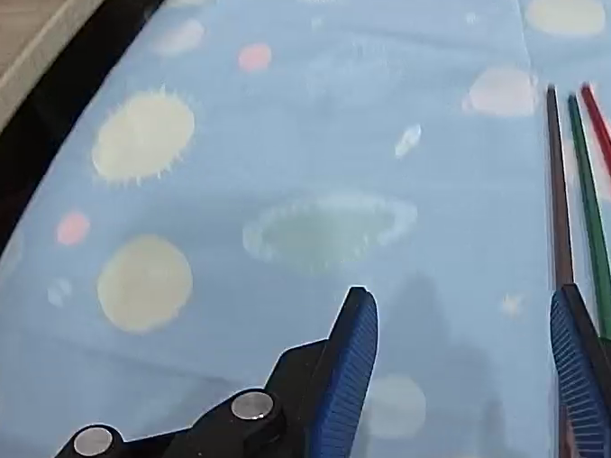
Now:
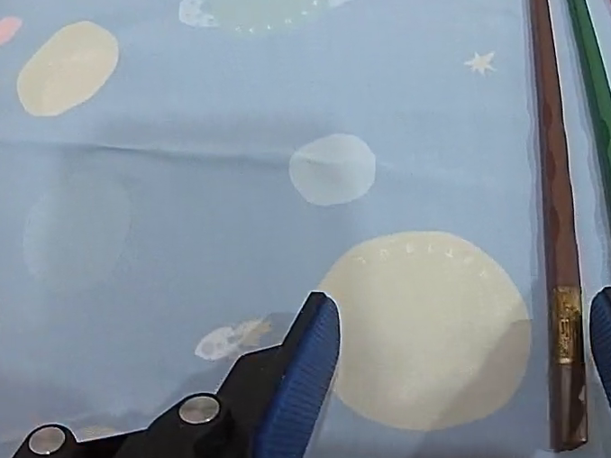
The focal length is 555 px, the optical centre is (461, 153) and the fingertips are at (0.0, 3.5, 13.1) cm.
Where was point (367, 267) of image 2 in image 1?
out of view
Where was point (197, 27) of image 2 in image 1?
[261, 259]
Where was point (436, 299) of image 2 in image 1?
out of view
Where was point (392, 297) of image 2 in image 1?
out of view
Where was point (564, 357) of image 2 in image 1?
out of view
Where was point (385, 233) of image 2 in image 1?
out of view
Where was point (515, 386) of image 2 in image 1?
out of view
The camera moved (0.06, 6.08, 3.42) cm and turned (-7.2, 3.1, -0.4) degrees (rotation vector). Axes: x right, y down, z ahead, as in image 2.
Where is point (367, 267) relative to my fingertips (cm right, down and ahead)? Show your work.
In image 1: out of view, so can't triangulate
Depth by eye ≈ 13.7 cm
Right of the camera = (x - centre x) × depth / focal length = (367 - 461) × 13.7 / 555 = -2.3 cm
Down from the camera = (y - centre y) × depth / focal length = (267 - 153) × 13.7 / 555 = 2.8 cm
From the fingertips = (right, down, depth) - fingertips = (-2.3, 2.8, 13.7) - (0.0, 3.5, 13.1) = (-2.3, -0.7, 0.6) cm
If I closed now, would that point be between the fingertips? maybe
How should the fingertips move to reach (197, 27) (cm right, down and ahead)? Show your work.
In image 1: (261, 259)
Lens distortion: too large to triangulate
Depth by eye ≈ 18.1 cm
Right of the camera ≈ -9.5 cm
Down from the camera ≈ -4.6 cm
From the fingertips = (right, down, depth) - fingertips = (-9.5, -4.6, 18.1) - (0.0, 3.5, 13.1) = (-9.5, -8.1, 5.0) cm
If I closed now, would that point be between the fingertips? no
